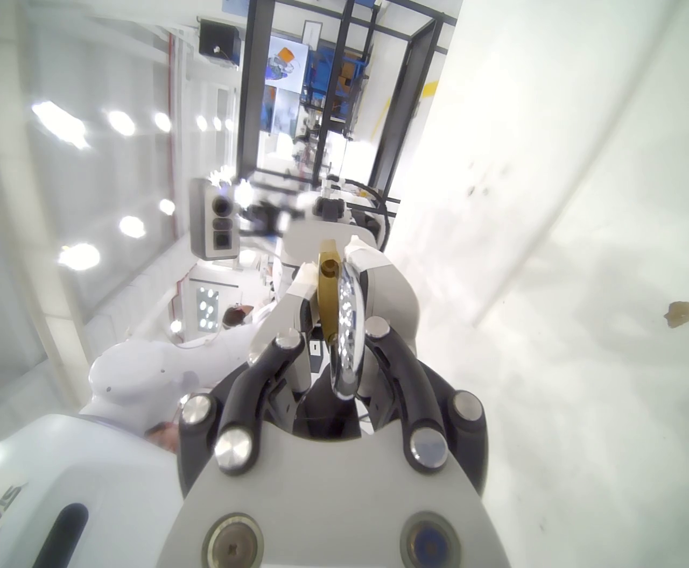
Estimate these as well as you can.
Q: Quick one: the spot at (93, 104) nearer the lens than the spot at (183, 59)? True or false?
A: true
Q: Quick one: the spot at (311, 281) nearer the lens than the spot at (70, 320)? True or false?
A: true
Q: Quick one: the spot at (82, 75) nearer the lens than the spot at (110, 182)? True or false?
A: true
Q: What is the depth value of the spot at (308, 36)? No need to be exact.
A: about 3.3 m
